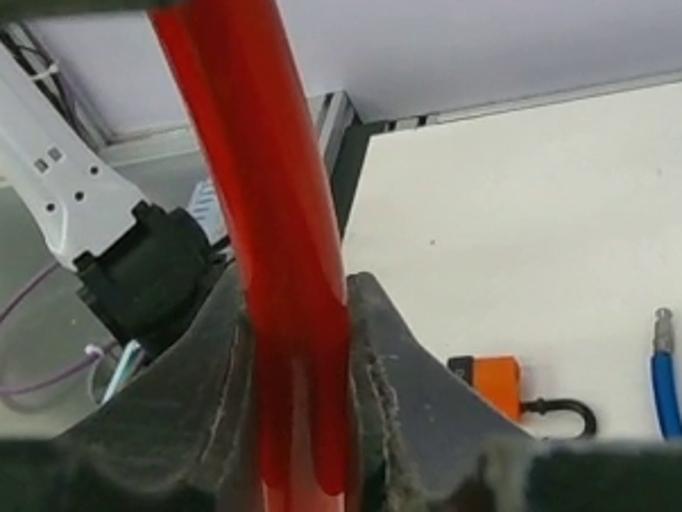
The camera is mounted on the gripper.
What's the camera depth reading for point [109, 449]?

About 7.5 centimeters

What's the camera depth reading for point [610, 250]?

About 59.6 centimeters

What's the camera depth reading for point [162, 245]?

About 57.4 centimeters

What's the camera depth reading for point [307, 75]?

About 84.4 centimeters

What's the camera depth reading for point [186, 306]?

About 60.1 centimeters

